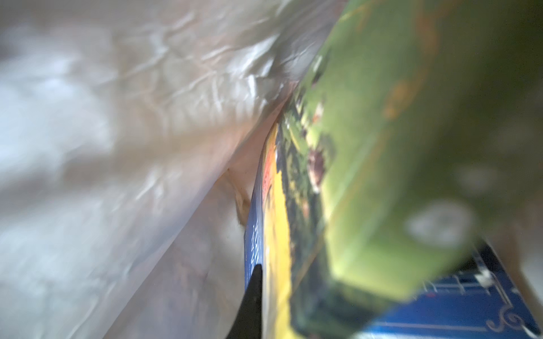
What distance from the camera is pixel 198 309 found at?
196mm

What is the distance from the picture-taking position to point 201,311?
198 mm

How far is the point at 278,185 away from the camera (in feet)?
0.238

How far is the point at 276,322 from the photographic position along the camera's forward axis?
5.7cm

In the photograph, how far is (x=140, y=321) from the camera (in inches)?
5.70

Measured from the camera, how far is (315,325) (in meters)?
0.043

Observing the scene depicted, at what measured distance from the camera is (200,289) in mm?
207
